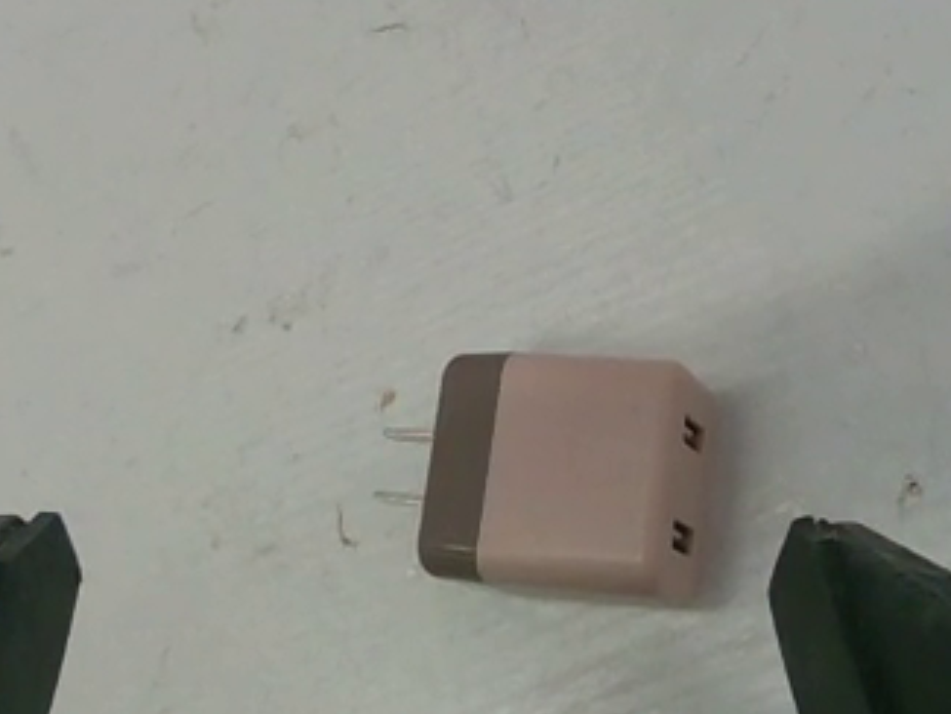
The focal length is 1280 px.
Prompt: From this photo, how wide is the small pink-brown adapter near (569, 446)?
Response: 48 millimetres.

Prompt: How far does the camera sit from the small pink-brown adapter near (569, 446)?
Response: 217 millimetres.

